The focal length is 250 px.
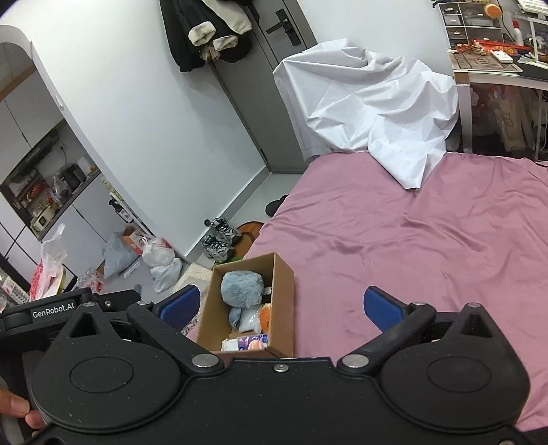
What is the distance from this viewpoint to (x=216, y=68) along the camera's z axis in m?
1.402

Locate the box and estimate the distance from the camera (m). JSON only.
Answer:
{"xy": [284, 298], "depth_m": 0.440}

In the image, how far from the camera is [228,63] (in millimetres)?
1324

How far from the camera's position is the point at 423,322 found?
2.86 inches

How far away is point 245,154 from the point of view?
1.745 metres

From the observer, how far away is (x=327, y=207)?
2.112ft

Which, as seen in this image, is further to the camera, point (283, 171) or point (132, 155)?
point (283, 171)

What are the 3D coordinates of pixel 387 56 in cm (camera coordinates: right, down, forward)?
(41.2, -64.9, 76.8)

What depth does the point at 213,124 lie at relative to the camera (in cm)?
151.3

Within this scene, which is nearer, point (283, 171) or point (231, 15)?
point (231, 15)

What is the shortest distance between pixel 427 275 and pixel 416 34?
915 mm

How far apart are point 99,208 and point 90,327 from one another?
2526 mm

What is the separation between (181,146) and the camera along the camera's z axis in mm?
1379

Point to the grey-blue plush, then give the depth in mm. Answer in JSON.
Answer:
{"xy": [241, 288], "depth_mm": 460}

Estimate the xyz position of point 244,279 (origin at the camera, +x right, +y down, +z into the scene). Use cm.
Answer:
(-7.0, 10.2, 47.3)

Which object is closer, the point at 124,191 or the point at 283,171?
the point at 124,191

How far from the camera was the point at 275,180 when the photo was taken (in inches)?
72.03

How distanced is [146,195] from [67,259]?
1471mm

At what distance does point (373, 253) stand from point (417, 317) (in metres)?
0.424
